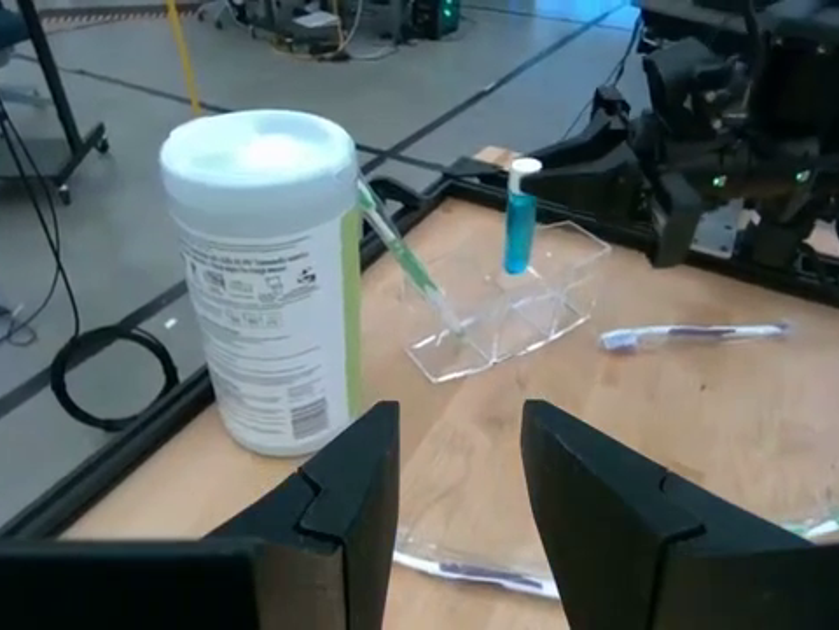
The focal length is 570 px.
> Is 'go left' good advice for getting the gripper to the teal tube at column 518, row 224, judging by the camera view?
No
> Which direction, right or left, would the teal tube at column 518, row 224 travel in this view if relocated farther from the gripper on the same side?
Right
